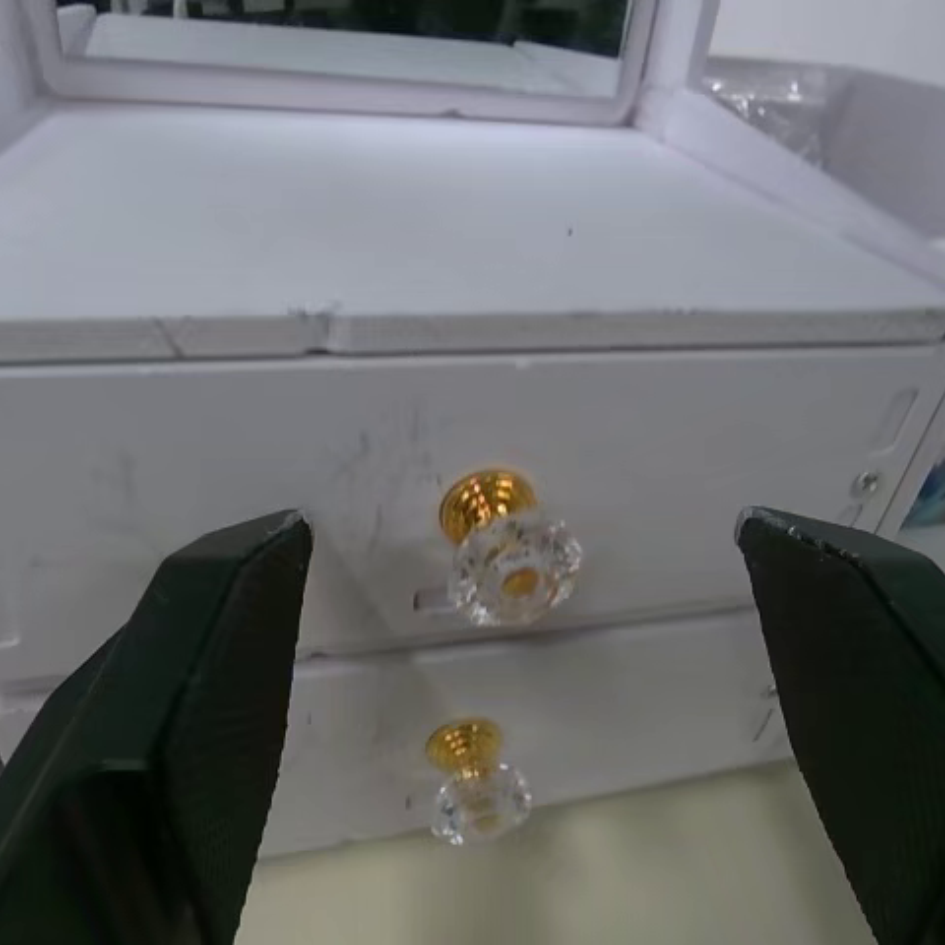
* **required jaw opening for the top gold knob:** 23 mm.
